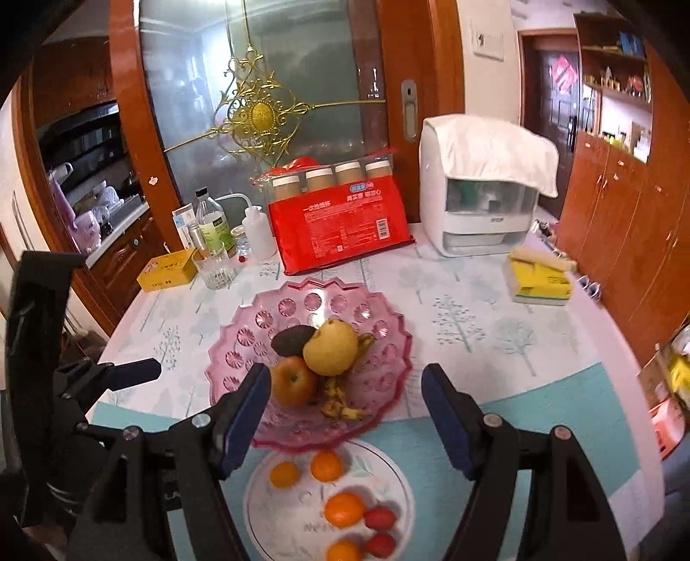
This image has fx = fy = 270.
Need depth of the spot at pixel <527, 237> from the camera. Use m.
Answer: That's 0.583 meters.
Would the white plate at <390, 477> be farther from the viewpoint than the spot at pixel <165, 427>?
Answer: No.
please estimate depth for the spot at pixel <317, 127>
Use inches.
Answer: I'd estimate 21.4 inches.
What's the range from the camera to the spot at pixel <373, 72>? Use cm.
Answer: About 44.4 centimeters.
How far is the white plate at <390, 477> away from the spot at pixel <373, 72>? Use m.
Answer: Estimated: 0.757 meters.
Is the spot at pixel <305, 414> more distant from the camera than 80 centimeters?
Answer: No.
